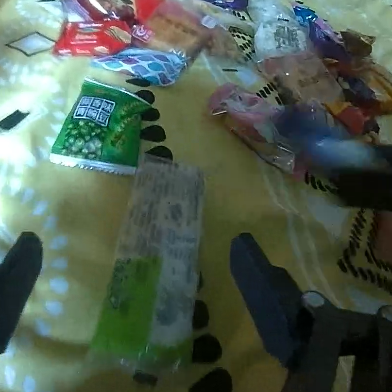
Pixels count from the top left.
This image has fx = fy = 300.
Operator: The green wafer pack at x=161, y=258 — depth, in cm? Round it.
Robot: It's roughly 12 centimetres from the lens.
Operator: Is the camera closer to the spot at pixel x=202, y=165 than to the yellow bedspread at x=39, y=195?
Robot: no
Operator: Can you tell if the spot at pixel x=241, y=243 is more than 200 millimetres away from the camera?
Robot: no
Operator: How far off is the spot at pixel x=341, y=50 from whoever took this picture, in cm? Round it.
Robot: The camera is 26 centimetres from the spot at pixel x=341, y=50.
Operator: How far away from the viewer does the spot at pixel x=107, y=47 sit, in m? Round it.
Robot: It's roughly 0.20 metres from the lens.
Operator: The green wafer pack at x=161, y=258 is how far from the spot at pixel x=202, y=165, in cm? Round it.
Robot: I'd say 7 centimetres.
